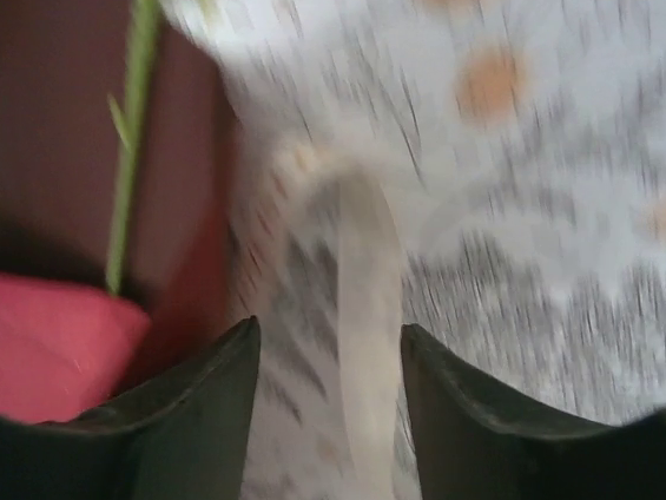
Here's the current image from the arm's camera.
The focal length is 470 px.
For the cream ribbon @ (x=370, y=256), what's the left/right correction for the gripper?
Approximately 1.5 cm to the right.
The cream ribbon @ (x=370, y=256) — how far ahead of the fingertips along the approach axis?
About 3.5 cm, forward only.
